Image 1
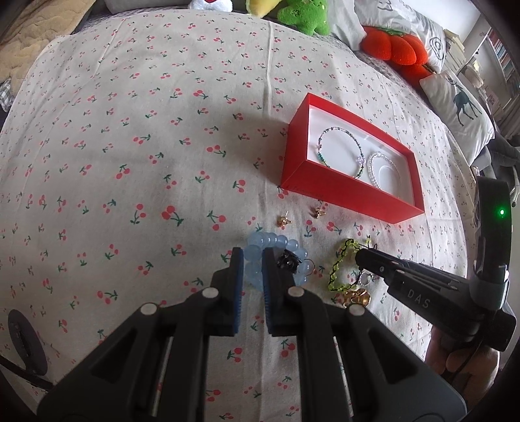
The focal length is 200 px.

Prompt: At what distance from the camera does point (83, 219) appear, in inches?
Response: About 5.1 inches.

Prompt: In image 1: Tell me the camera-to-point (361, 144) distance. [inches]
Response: About 8.0 inches.

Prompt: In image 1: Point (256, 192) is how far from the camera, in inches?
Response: About 7.3 inches.

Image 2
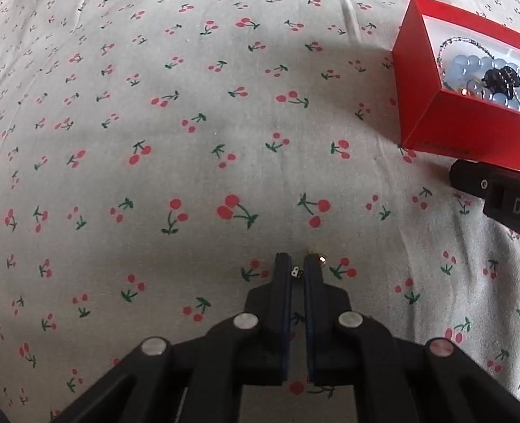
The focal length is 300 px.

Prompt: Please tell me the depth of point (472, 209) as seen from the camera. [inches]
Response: About 5.4 inches.

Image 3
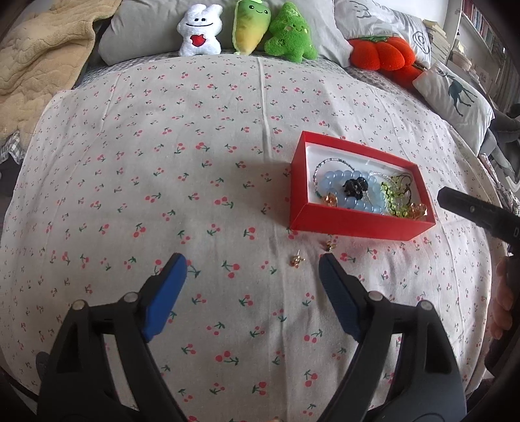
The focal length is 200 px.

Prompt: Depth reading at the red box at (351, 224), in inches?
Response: About 7.1 inches.

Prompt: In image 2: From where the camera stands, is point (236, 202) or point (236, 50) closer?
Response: Point (236, 202).

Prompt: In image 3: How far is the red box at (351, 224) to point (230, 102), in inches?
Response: About 10.2 inches.

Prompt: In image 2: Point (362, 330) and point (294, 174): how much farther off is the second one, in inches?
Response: About 2.8 inches.

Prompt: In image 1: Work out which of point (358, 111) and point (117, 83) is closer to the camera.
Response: Point (117, 83).

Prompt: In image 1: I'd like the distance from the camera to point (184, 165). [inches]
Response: About 6.8 inches.

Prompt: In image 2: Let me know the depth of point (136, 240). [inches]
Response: About 5.3 inches.

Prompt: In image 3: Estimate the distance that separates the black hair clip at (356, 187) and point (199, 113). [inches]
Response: About 9.7 inches.

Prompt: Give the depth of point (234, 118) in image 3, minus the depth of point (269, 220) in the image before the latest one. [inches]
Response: 5.8 inches.

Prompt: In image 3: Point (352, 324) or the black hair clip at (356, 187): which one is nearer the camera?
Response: Point (352, 324).

